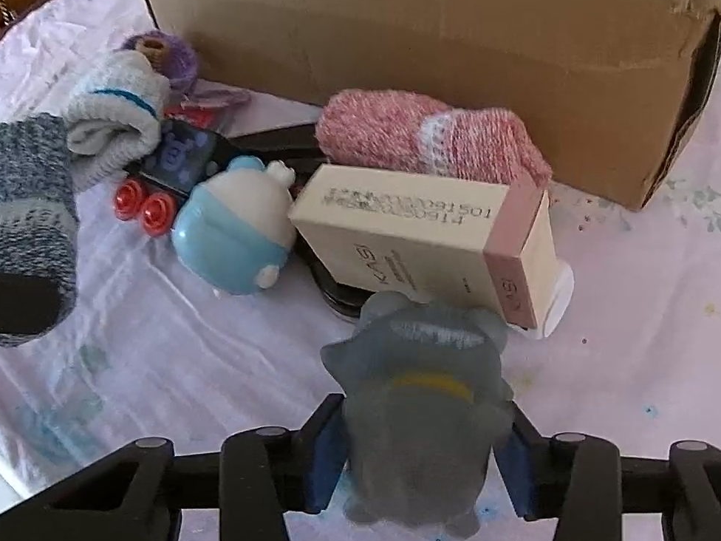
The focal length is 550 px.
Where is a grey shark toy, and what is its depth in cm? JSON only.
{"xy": [419, 397], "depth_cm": 12.1}
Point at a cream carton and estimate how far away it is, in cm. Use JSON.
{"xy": [426, 241], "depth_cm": 15.3}
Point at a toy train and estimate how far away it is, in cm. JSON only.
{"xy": [168, 183], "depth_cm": 20.9}
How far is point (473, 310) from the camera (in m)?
0.16
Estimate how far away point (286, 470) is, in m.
0.09
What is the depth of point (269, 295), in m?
0.21
